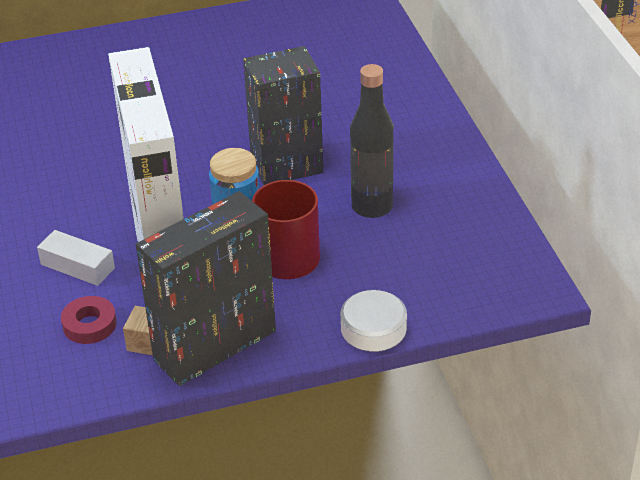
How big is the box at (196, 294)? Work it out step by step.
Actual size ≈ 17.0 cm
Edge pixels: (147, 319), (270, 257)
Apparent size = √((270 - 147)² + (319 - 257)²) = 138 px
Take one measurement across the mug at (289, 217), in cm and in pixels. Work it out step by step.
Actual size ≈ 13.4 cm
Edge pixels: (279, 180), (305, 275)
Apparent size = √((305 - 279)² + (275 - 180)²) = 98 px
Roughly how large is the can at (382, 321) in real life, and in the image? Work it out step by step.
Actual size ≈ 8.3 cm
Edge pixels: (341, 321), (406, 321)
Apparent size = 406 - 341 = 65 px
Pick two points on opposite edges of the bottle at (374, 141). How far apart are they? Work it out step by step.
Actual size ≈ 5.9 cm
Edge pixels: (350, 141), (393, 141)
Apparent size = 393 - 350 = 43 px
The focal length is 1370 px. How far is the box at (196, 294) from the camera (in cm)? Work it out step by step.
Depth = focal length · actual size / apparent size = 1370 · 17.0 / 138 = 168.8 cm
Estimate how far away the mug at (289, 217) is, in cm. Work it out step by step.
Depth = focal length · actual size / apparent size = 1370 · 13.4 / 98 = 187.3 cm
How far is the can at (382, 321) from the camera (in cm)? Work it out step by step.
Depth = focal length · actual size / apparent size = 1370 · 8.3 / 65 = 174.9 cm
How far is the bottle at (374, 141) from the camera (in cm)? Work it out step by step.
Depth = focal length · actual size / apparent size = 1370 · 5.9 / 43 = 188.0 cm
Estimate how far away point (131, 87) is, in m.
1.68
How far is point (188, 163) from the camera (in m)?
2.06
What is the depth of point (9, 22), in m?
2.30
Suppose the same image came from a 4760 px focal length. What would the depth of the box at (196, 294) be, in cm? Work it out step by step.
Depth = focal length · actual size / apparent size = 4760 · 17.0 / 138 = 586.4 cm
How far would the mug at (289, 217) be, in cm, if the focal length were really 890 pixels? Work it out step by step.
Depth = focal length · actual size / apparent size = 890 · 13.4 / 98 = 121.7 cm
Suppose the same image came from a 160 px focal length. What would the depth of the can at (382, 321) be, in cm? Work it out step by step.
Depth = focal length · actual size / apparent size = 160 · 8.3 / 65 = 20.4 cm
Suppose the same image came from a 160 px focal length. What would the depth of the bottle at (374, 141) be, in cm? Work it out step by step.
Depth = focal length · actual size / apparent size = 160 · 5.9 / 43 = 22.0 cm
